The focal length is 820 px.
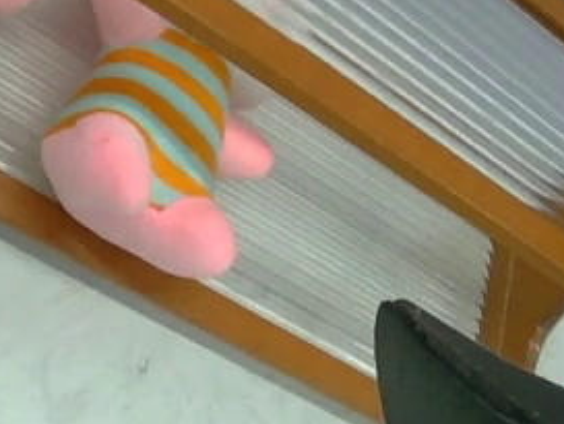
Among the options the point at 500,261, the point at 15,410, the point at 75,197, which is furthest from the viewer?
the point at 500,261

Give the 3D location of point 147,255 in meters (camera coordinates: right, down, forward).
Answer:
(-0.059, 0.019, 0.353)

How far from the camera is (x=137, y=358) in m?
0.398

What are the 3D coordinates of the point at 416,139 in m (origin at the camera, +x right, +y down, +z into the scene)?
(0.051, -0.028, 0.319)

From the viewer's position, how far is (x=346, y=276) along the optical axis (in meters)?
0.485

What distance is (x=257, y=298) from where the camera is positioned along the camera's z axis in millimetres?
443

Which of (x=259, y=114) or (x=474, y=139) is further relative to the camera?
(x=259, y=114)

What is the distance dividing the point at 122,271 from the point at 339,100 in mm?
142

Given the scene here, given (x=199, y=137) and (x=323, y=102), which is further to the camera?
(x=199, y=137)

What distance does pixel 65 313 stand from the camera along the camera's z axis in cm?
38.2

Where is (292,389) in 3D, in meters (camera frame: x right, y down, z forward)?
(0.005, 0.097, 0.447)

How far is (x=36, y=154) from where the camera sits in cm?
37.8

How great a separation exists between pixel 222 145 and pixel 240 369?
4.84 inches

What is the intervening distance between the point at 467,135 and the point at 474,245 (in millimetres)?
213

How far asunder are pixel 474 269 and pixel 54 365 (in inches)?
11.60

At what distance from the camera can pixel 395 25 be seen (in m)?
0.345

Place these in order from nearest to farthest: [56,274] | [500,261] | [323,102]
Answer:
[323,102], [56,274], [500,261]

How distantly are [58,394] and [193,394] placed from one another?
7.2cm

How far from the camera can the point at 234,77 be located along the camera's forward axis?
14.80 inches

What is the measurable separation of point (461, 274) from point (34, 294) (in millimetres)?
287

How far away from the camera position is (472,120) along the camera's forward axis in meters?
0.361

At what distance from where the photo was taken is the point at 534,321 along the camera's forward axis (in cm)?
50.7

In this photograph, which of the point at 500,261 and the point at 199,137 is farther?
the point at 500,261
